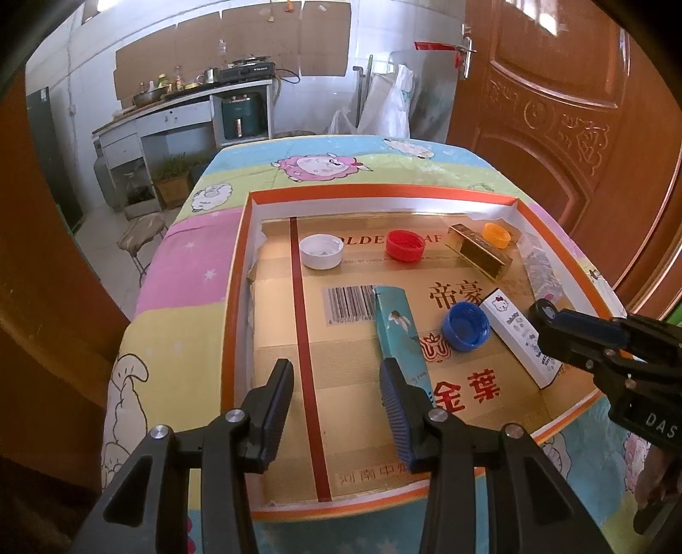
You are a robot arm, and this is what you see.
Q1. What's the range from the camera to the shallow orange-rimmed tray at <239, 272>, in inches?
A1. 6.1

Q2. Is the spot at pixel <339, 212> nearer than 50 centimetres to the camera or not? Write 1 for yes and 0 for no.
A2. 1

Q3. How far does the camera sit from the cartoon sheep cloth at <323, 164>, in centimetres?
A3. 33.4

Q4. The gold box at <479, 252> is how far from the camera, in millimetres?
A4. 186

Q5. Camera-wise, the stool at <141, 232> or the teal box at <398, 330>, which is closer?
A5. teal box

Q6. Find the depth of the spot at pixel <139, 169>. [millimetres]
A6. 1193

